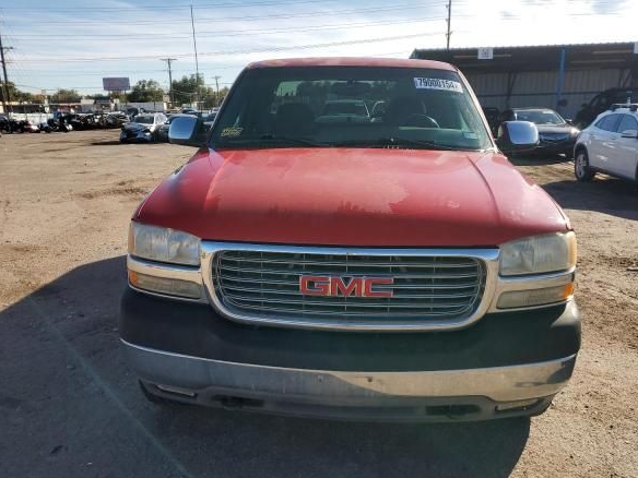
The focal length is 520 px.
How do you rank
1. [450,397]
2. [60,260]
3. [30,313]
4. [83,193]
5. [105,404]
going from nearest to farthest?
[450,397], [105,404], [30,313], [60,260], [83,193]

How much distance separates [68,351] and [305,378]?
7.94 feet

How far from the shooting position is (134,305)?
2.36 m

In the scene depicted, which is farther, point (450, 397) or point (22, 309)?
point (22, 309)

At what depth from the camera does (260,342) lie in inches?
85.2

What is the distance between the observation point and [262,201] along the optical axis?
232 centimetres

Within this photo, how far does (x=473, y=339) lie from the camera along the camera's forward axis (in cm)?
215

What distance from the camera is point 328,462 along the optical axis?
8.42ft

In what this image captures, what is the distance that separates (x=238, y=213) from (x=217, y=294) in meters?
0.37

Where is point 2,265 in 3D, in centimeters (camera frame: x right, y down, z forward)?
(-355, 30, 590)

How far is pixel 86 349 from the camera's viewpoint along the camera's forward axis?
12.4ft

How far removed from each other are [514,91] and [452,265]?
31.7 m

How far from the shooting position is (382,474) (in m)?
2.48

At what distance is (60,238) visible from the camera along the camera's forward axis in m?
7.10

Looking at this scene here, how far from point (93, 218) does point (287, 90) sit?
223 inches

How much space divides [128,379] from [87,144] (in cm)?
2785

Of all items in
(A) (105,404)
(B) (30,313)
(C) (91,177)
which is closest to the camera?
(A) (105,404)

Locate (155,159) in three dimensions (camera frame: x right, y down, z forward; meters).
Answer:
(-5.70, -2.77, 18.30)

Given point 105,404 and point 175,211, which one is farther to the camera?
point 105,404

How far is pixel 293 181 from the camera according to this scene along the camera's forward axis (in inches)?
98.9

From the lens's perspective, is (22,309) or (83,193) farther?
(83,193)

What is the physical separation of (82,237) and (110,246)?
0.76 m

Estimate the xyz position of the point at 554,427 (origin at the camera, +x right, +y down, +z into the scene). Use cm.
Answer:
(132, 106, 288)
